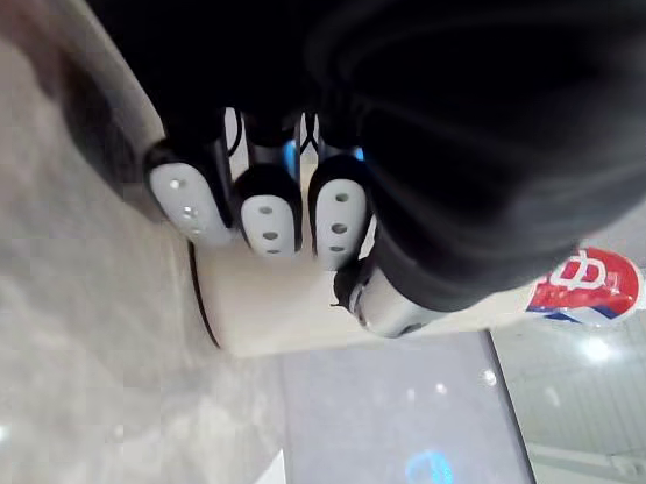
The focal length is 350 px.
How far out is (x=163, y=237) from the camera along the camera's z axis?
0.436 ft

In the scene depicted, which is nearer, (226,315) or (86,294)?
(86,294)

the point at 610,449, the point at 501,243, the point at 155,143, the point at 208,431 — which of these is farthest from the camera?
the point at 610,449

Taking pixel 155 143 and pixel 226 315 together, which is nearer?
pixel 155 143

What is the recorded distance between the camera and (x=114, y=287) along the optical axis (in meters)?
0.095

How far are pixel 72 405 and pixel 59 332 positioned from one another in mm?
16

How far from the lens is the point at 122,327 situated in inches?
3.78

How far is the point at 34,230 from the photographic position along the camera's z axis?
0.071 meters

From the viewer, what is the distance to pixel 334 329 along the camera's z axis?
6.25 inches

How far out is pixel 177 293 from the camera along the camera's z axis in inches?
5.38

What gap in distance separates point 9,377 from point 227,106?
0.222 ft

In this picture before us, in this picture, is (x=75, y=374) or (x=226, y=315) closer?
(x=75, y=374)

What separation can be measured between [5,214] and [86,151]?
0.035 m

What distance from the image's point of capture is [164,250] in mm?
132

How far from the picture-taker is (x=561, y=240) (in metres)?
0.073

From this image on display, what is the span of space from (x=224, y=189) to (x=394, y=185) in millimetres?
55

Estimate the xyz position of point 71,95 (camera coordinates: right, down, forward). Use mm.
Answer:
(-63, -36, 93)

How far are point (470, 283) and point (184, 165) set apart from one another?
0.237 feet

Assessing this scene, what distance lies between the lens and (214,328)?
161 mm

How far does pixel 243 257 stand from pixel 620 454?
1.953 ft

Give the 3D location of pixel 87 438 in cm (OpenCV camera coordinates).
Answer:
(-5.1, 4.3, 7.5)

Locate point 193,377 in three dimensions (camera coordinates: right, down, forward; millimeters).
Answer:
(-52, 55, 141)

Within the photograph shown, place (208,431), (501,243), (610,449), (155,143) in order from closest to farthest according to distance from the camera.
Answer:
(501,243) < (155,143) < (208,431) < (610,449)
